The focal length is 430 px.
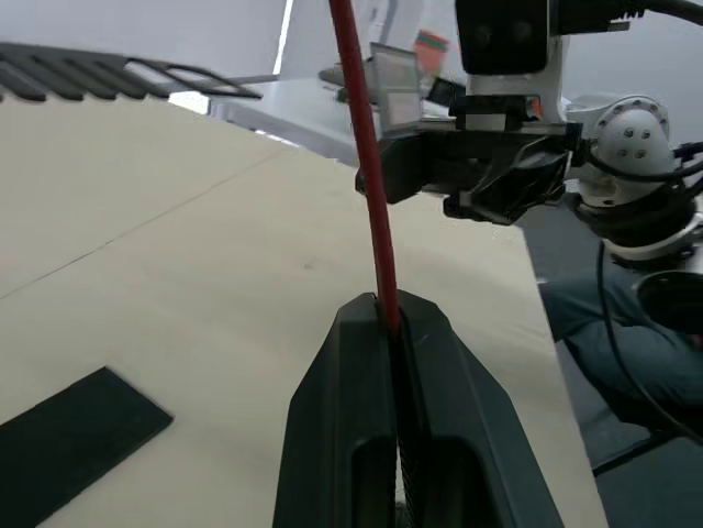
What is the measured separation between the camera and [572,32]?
0.19m

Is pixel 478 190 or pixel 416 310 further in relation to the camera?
pixel 478 190

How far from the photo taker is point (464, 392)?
0.208 ft

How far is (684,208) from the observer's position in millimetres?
289

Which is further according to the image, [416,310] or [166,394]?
[166,394]

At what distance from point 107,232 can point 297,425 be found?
1.138ft

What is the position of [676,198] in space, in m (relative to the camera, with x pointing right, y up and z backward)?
(0.225, 0.048, -0.286)

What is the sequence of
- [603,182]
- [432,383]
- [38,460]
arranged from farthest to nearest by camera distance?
[603,182], [38,460], [432,383]

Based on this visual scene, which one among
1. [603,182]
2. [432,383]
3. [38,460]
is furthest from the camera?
[603,182]

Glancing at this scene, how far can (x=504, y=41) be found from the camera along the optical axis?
0.637 feet

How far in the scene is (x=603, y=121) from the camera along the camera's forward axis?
0.888ft

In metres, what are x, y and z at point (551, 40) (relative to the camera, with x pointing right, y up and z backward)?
(0.092, 0.102, -0.188)

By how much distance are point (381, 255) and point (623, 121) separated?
0.27m

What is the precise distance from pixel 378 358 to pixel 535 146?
0.542 ft

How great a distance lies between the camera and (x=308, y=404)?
0.07 m

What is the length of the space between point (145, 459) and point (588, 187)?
318mm

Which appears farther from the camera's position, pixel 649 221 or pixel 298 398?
pixel 649 221

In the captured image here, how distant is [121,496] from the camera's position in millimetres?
193

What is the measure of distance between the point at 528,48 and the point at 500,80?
0.02 meters

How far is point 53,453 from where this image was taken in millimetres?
196

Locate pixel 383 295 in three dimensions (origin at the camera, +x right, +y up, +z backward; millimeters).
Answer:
(7, -5, -77)

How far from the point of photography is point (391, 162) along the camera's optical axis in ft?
0.65

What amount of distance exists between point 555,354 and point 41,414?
38.1cm
